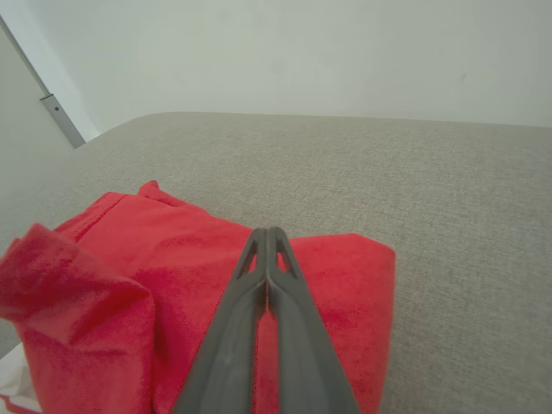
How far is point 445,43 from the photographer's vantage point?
0.40 m

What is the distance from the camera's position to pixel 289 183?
0.822 feet

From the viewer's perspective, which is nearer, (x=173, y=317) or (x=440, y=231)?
(x=173, y=317)

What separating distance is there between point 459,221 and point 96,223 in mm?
249

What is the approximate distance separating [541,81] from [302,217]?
0.40 metres

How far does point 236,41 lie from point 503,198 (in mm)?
536

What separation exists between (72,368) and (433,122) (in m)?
0.37

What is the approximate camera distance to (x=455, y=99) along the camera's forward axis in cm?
42.8

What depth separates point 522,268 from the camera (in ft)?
0.47

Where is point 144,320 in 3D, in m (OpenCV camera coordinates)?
(-0.060, 0.052, 0.125)

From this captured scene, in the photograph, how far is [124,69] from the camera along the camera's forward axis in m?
0.76

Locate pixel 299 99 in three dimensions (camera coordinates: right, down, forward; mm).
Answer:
(45, -207, 560)

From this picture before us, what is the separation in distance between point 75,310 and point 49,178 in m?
0.38

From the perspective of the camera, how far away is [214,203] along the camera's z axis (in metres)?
0.25

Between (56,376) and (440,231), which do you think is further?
(440,231)

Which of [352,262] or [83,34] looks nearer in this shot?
[352,262]

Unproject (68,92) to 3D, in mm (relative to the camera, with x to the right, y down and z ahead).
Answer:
(-690, -382, 955)

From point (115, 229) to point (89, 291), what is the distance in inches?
3.04

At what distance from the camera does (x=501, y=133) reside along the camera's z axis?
25.9cm

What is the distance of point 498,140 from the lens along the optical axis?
0.25 metres

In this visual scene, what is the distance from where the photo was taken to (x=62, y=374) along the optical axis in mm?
118

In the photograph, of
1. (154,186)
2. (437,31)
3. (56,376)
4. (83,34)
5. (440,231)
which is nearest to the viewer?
(56,376)

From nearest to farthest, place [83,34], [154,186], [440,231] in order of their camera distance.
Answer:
[440,231], [154,186], [83,34]
